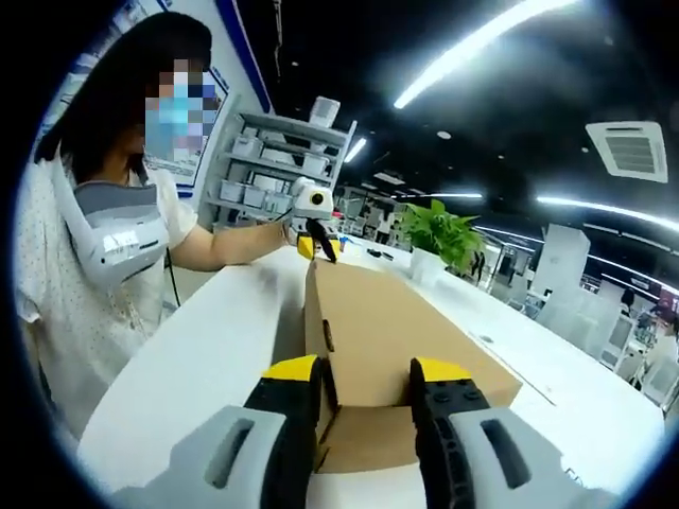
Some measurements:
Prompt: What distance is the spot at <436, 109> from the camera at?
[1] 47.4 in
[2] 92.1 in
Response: 2

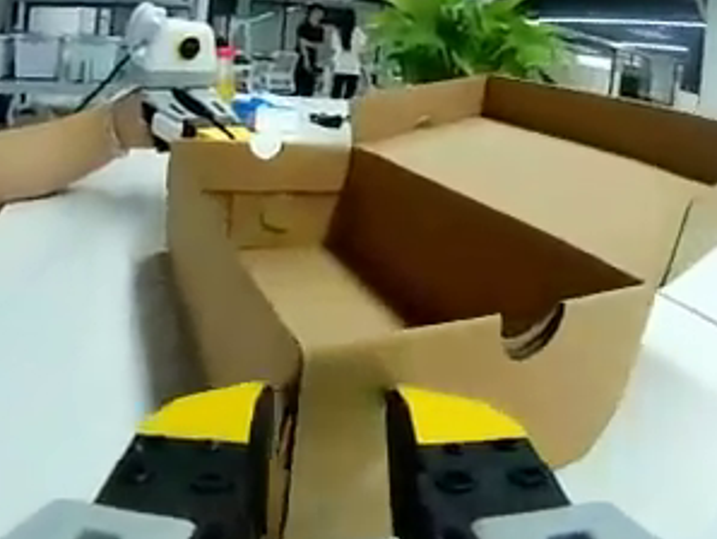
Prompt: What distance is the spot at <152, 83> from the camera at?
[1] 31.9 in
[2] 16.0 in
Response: 2

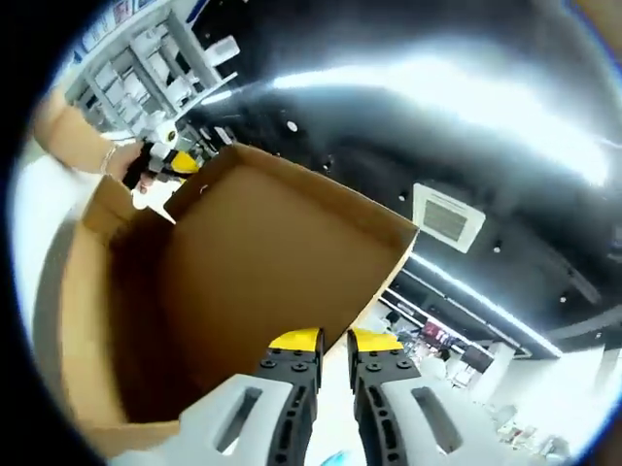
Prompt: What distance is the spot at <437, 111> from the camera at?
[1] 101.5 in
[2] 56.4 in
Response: 2

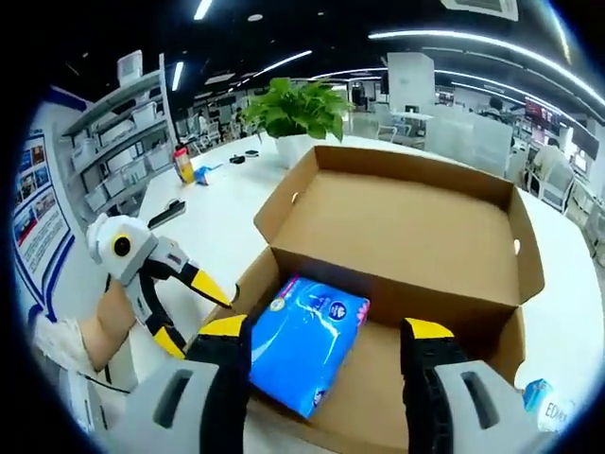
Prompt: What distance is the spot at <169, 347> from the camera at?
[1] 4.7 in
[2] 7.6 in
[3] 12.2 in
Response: 1

